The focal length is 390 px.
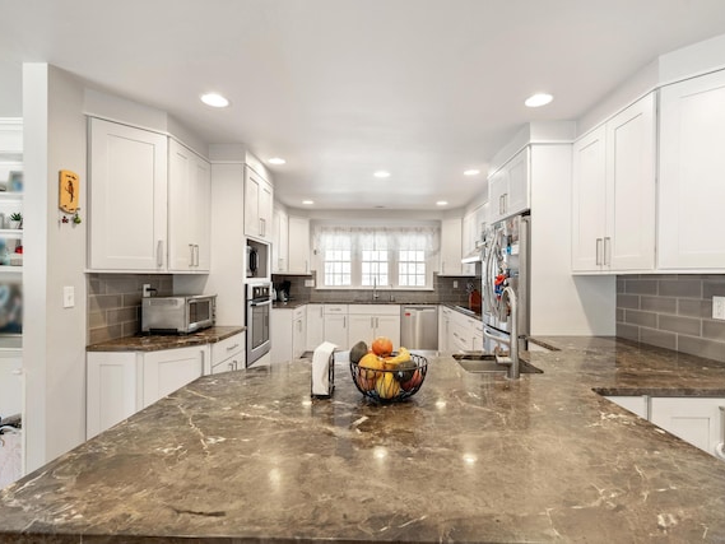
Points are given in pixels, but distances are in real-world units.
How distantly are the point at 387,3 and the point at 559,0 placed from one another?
2.20 feet

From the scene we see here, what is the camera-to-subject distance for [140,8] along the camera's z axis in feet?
5.33

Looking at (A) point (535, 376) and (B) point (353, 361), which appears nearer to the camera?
(B) point (353, 361)

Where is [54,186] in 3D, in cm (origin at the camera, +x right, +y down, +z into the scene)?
(-165, -46, 214)

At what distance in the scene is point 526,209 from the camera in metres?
2.76

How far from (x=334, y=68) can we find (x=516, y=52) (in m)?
0.91

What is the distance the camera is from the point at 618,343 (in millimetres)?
2457

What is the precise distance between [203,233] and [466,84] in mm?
2256

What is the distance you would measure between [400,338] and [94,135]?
464cm

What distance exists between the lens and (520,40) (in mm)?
1770

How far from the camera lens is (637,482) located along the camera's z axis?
762 mm

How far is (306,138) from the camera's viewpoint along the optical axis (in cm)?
311

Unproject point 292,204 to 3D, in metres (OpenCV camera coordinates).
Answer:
(-1.05, -1.02, 5.94)

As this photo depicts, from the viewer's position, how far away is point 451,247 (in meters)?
6.11

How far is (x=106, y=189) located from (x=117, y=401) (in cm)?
129

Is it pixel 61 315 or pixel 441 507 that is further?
pixel 61 315

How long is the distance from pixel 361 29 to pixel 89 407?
2533mm

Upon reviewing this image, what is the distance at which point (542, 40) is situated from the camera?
1.77 meters

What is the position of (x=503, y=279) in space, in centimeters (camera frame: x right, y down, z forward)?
(108, 6, 297)

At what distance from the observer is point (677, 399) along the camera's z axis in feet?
5.01

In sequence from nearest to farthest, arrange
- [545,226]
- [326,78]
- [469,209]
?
[326,78] < [545,226] < [469,209]

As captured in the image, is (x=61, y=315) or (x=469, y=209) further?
(x=469, y=209)

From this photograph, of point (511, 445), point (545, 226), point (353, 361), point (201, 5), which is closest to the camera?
point (511, 445)
